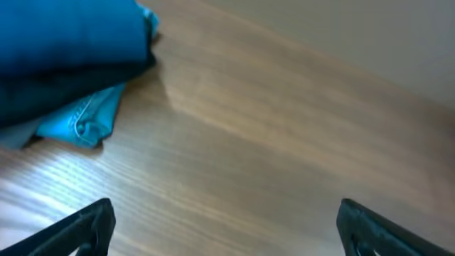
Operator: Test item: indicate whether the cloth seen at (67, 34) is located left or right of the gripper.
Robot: left
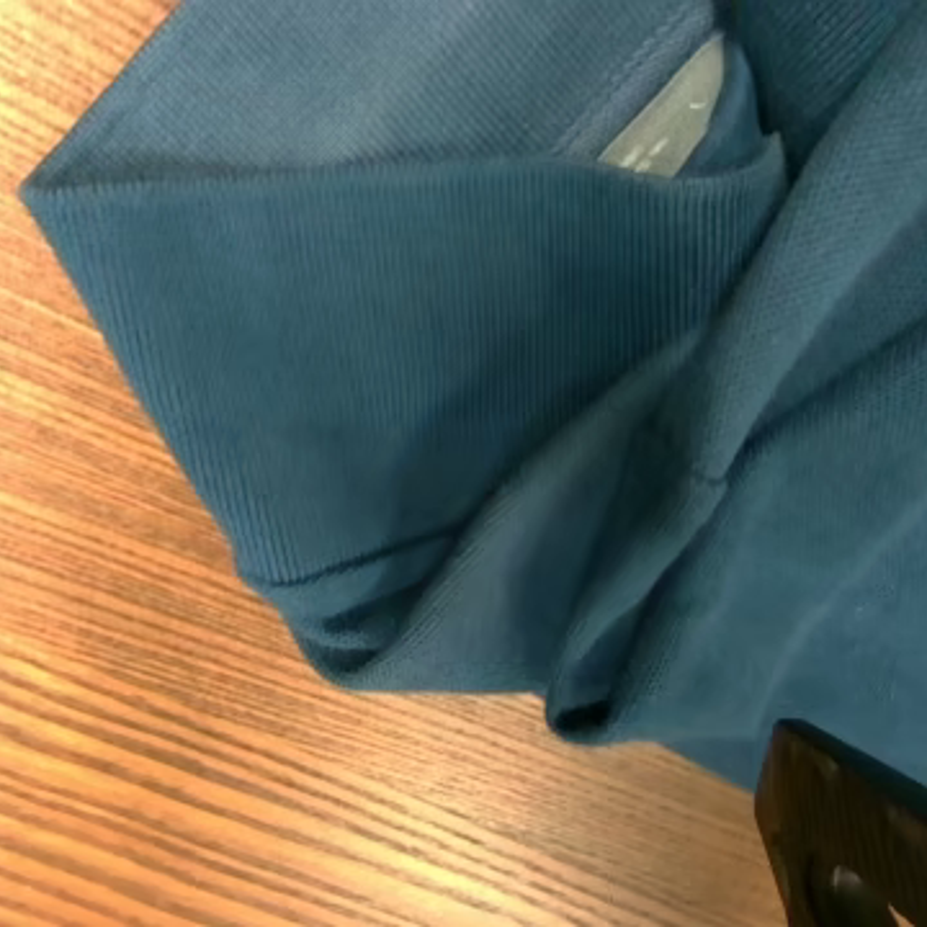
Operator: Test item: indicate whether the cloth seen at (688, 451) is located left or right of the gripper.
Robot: right
